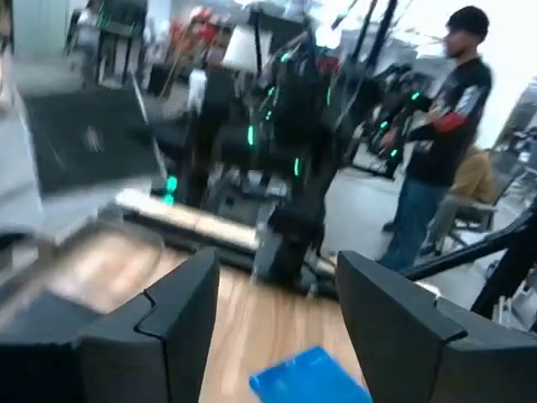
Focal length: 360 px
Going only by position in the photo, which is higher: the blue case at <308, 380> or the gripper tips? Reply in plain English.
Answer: In the photo, the gripper tips appear higher than the blue case at <308, 380>.
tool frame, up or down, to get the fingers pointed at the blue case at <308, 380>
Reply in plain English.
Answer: In gripper coordinates, the vertical direction toward the blue case at <308, 380> is down.
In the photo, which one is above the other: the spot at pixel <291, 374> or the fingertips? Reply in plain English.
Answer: In the photo, the fingertips are above the spot at pixel <291, 374>.
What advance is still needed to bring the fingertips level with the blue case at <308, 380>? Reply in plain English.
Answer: Depth-wise, along the approach, the blue case at <308, 380> lies in front of the fingers by 11.0 in.
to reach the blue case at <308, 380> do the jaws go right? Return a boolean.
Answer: true
